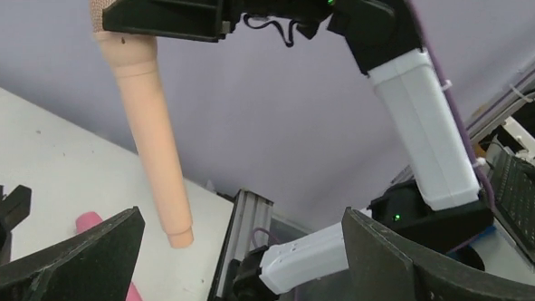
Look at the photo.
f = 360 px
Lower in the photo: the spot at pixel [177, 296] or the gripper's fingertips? The spot at pixel [177, 296].
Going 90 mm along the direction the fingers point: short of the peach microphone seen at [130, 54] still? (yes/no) yes
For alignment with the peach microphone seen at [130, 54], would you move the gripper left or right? Left.
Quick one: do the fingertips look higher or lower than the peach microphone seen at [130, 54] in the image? Lower.
